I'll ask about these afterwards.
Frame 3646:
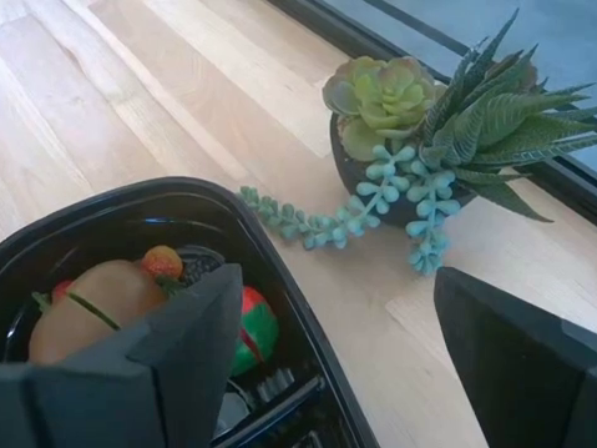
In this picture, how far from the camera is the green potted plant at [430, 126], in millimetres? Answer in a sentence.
Relative to the camera, the green potted plant at [430, 126] sits at a depth of 204mm.
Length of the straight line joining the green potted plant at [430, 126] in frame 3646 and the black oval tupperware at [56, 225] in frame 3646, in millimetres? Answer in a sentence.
The vector from the green potted plant at [430, 126] in frame 3646 to the black oval tupperware at [56, 225] in frame 3646 has a length of 204mm.
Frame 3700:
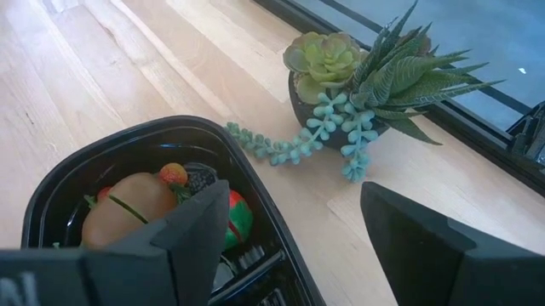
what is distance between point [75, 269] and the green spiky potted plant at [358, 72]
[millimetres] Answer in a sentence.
The distance separating point [75, 269] and the green spiky potted plant at [358, 72] is roughly 200mm.
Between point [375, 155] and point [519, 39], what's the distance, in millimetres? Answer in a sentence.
Measured point to point, point [375, 155] and point [519, 39] are 2007mm apart.
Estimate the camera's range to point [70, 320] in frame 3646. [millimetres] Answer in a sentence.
The camera sees point [70, 320] in frame 3646 at a depth of 187mm.
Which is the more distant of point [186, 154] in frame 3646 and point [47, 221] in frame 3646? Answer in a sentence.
Between point [186, 154] in frame 3646 and point [47, 221] in frame 3646, the object deeper in the scene is point [186, 154] in frame 3646.
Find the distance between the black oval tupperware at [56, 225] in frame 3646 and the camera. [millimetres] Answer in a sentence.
The black oval tupperware at [56, 225] in frame 3646 sits 220mm from the camera.
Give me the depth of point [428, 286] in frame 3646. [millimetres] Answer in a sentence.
Point [428, 286] in frame 3646 sits 242mm from the camera.
